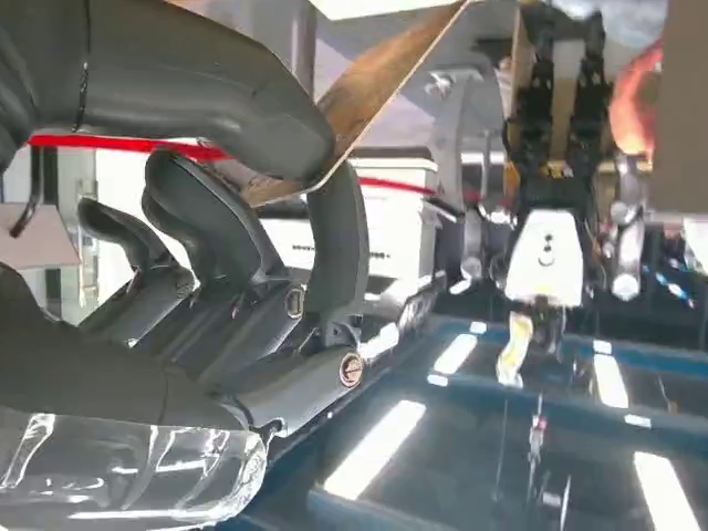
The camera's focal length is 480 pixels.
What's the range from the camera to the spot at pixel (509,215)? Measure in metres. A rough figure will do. 1.9 m
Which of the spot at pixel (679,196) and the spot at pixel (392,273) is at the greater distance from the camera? the spot at pixel (392,273)
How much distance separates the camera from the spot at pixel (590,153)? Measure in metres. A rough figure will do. 1.9 m
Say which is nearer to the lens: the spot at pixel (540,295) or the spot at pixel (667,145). the spot at pixel (667,145)
